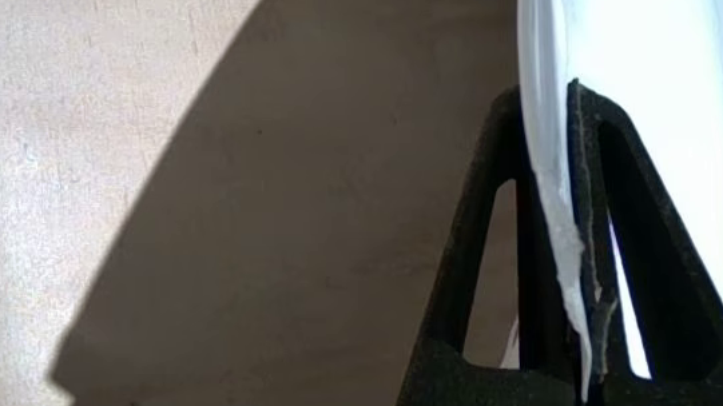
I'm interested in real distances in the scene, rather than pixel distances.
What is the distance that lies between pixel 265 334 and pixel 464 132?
7.3 centimetres

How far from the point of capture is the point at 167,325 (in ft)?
0.56

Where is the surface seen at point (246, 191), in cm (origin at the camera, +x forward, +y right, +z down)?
(18.2, -2.3, -0.3)

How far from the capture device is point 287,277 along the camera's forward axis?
0.18 metres

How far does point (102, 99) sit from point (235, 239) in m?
0.04

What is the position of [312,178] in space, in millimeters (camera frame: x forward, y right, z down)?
(190, -10, -6)

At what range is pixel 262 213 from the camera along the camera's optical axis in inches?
7.20

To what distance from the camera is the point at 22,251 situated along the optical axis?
159mm

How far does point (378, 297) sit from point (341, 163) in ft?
0.10

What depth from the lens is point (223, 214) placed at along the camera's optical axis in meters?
0.18

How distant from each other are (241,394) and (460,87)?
9.3 centimetres

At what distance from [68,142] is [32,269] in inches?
0.92

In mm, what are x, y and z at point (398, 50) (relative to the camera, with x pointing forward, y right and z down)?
(209, 10, -37)

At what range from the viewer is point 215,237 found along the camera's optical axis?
0.580 feet

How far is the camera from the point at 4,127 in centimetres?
16.1

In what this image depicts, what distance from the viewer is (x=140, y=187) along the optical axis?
6.72 inches

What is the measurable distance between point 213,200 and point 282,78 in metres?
0.03

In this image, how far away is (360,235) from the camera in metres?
0.20
